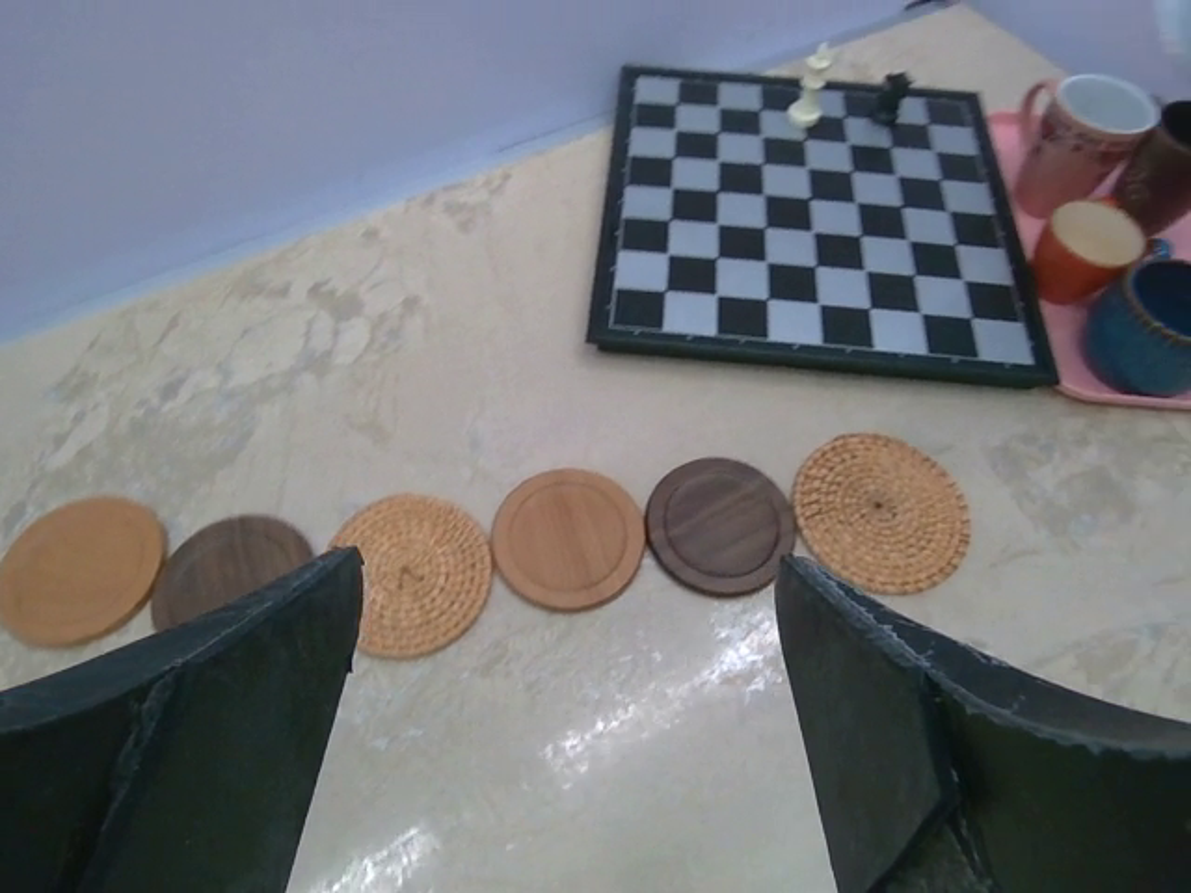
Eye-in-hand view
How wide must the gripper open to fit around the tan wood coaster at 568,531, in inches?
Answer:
Approx. 3.5 inches.
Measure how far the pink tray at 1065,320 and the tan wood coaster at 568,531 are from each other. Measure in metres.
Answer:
Approx. 0.396 metres.
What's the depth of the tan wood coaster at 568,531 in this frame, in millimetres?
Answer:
Approx. 429 millimetres.
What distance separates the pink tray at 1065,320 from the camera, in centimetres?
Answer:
Approx. 52.4 centimetres.
